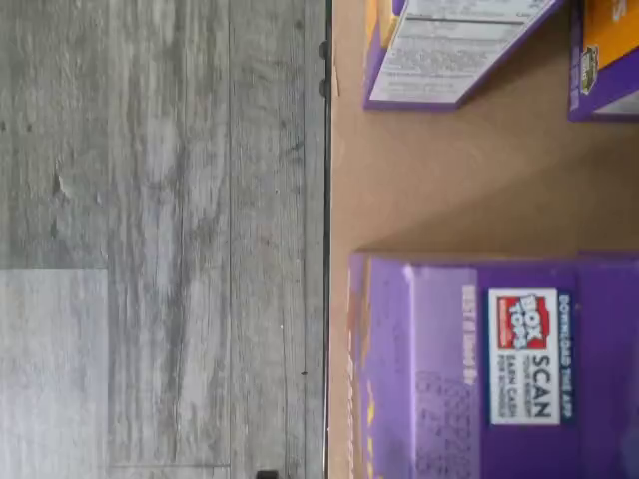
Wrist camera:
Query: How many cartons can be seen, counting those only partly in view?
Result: Three cartons can be seen.
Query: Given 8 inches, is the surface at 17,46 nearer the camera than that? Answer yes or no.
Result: no
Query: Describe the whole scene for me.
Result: The view looks down on a plain brown surface on the right, with grey wood-look flooring on the left. Mostly purple cartons stand on the brown surface, one near the bottom and others cut off by the top and right edges. A dark strip runs along the edge between the brown surface and the flooring.
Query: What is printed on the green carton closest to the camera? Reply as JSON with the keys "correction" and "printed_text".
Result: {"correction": "The carton closest to the camera is purple, not green.", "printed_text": "It has a Box Tops label with the word SCAN, along with the words DOWNLOAD THE APP."}
